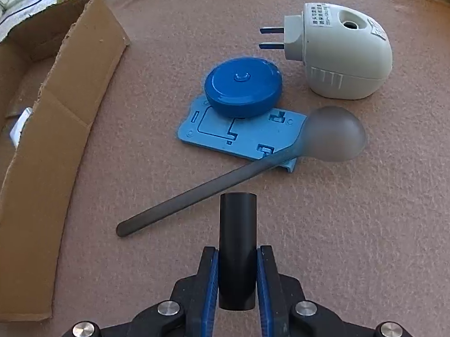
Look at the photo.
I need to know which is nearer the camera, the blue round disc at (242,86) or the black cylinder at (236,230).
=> The black cylinder.
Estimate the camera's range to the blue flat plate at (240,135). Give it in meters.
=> 0.168 m.
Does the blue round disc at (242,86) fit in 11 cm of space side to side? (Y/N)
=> Y.
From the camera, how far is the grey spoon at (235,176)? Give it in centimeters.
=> 15.7 cm.
